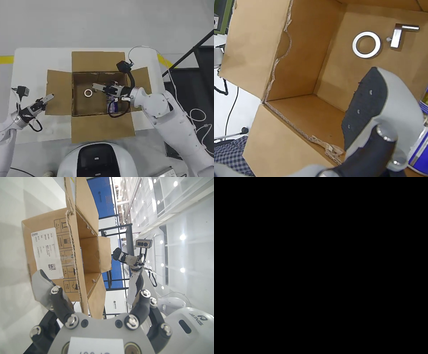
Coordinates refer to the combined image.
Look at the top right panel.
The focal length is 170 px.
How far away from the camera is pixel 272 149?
0.290 m

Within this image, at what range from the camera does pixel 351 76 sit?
0.379 m

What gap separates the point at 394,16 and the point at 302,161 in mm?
289

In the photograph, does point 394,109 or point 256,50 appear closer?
point 394,109

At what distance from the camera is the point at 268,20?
0.935ft

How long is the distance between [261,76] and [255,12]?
125mm

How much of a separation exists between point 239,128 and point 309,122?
1627 millimetres

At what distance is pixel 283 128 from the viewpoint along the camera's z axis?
0.282m

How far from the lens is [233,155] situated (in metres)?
0.822

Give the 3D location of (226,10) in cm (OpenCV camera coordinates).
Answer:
(-95.7, -79.1, 150.5)

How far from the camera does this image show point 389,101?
0.086 metres

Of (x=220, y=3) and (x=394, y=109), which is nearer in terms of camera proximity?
(x=394, y=109)

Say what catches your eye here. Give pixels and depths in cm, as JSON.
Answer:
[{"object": "small L-shaped bracket", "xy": [399, 34], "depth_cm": 32.0}]

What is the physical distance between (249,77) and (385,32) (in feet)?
0.886

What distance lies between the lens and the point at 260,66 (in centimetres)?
30.4

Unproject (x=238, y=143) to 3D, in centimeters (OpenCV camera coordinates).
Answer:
(-43.5, 30.1, 87.7)

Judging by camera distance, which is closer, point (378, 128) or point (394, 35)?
point (378, 128)

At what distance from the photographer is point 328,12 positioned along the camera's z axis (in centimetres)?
33.7
